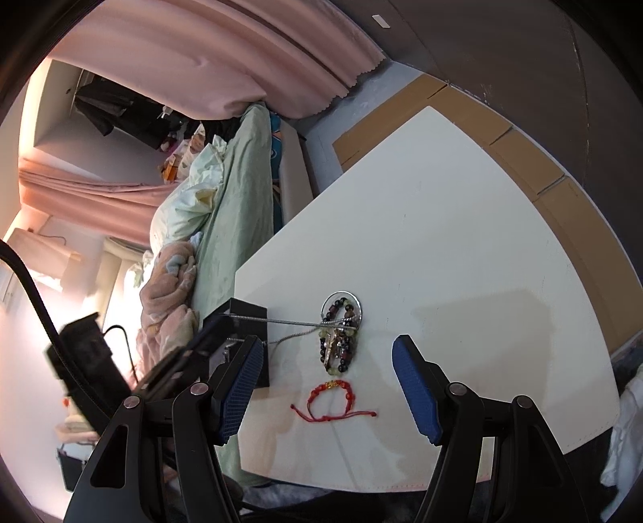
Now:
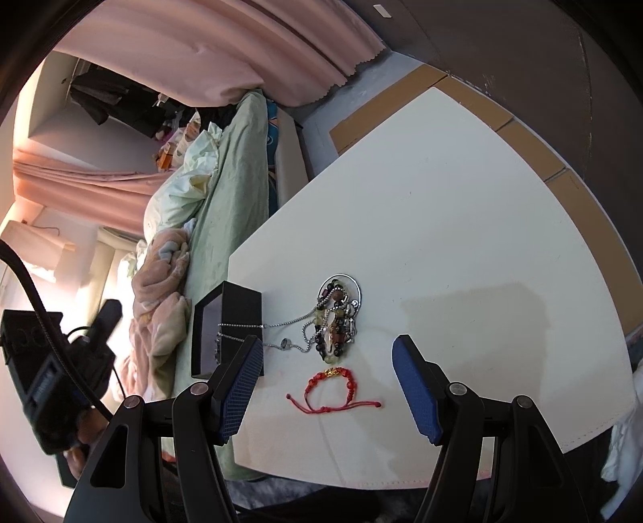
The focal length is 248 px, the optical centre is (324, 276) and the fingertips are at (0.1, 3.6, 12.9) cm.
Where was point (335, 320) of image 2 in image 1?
[337, 336]
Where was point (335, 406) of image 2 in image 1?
[335, 415]
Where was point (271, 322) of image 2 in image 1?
[276, 338]
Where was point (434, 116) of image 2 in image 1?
[429, 135]
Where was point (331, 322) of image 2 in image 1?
[332, 339]
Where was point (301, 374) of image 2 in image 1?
[304, 386]
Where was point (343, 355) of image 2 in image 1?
[345, 368]
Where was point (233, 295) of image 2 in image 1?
[240, 311]
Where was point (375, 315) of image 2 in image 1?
[375, 330]
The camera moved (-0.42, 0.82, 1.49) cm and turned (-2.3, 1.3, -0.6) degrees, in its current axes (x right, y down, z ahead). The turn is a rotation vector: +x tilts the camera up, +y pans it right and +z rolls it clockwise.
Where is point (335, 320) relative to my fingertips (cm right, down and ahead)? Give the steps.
Match in image 1: (337, 336)
Lens distortion: small
Corrected for the turn = (337, 336) rotated by (2.3, -1.3, 0.6) degrees = (331, 326)
Parallax in y = 326 − 320 = 6 px, too small to triangulate
Depth ≈ 22.0 cm
Right of the camera = (x − centre x) × depth / focal length = (335 − 324) × 22.0 / 248 = 1.0 cm
Down from the camera = (y − centre y) × depth / focal length = (320 − 276) × 22.0 / 248 = 3.9 cm
From the fingertips = (right, down, depth) − fingertips = (1.0, 3.9, 22.0) − (0.1, 3.6, 12.9) = (0.9, 0.3, 9.1) cm
If I closed now, would that point be between the fingertips? no
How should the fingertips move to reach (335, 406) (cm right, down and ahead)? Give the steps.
Match in image 1: (335, 415)
Lens distortion: too large to triangulate
Depth ≈ 19.6 cm
Right of the camera ≈ 1.0 cm
Down from the camera ≈ 11.4 cm
From the fingertips = (right, down, depth) − fingertips = (1.0, 11.4, 19.6) − (0.1, 3.6, 12.9) = (0.9, 7.8, 6.7) cm
If I closed now, would that point be between the fingertips? no
